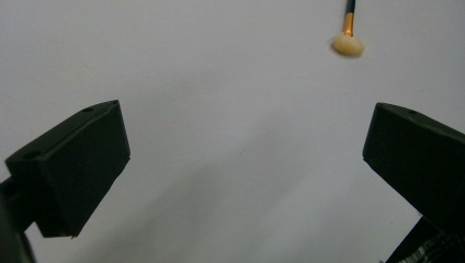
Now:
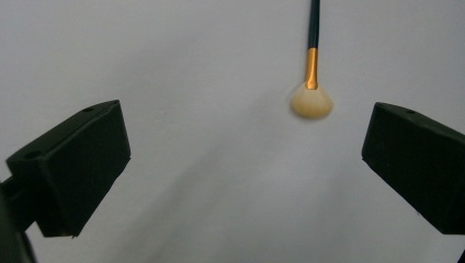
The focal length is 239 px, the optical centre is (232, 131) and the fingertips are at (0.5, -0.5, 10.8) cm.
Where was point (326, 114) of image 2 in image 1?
[359, 54]
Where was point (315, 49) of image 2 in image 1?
[352, 14]
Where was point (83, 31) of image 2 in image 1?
out of view
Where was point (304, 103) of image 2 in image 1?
[342, 43]
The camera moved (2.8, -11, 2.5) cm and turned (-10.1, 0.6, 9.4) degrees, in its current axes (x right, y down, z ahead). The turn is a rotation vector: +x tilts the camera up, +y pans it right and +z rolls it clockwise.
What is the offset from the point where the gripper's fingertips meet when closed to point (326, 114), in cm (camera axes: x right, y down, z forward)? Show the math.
Match in image 1: (359, 54)
Lens distortion: small
Without the rotation = (359, 54) rotated by (10.1, -0.6, -9.4) degrees = (348, -17)
Shift in y = -17 − 114 = -131 px
Pixels from centre = -17 − 131 = -148 px
Depth = (focal length × move down − pixels from centre × move ahead) ÷ shift = (239 × (-11) − (-148) × 2.5) ÷ (-131) = (-2629 − (-370)) ÷ (-131) = -2259 ÷ (-131) = 17.2 cm
Right of the camera = (x − centre x) × depth ÷ focal length = (326 − 232) × 17.2 ÷ 239 = 6.8 cm
Down from the camera = (y − centre y) × depth ÷ focal length = (114 − 131) × 17.2 ÷ 239 = -1.2 cm
From the fingertips = (right, down, depth) − fingertips = (6.8, -1.2, 17.2) − (0.5, -0.5, 10.8) = (6.3, -0.7, 6.4) cm
Between the fingers? no
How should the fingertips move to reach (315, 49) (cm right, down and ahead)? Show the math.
Match in image 1: (352, 14)
Lens distortion: small
Without the rotation = (352, 14) rotated by (10.1, -0.6, -9.4) degrees = (336, -64)
Shift in y = -64 − 49 = -113 px
Pixels from centre = -64 − 131 = -195 px
Depth = (focal length × move down − pixels from centre × move ahead) ÷ shift = (239 × (-11) − (-195) × 2.5) ÷ (-113) = (-2629 − (-487.5)) ÷ (-113) = -2141.5 ÷ (-113) = 19.0 cm
Right of the camera = (x − centre x) × depth ÷ focal length = (315 − 232) × 19.0 ÷ 239 = 6.6 cm
Down from the camera = (y − centre y) × depth ÷ focal length = (49 − 131) × 19.0 ÷ 239 = -6.5 cm
From the fingertips = (right, down, depth) − fingertips = (6.6, -6.5, 19.0) − (0.5, -0.5, 10.8) = (6.1, -6.0, 8.2) cm
Between the fingers? no
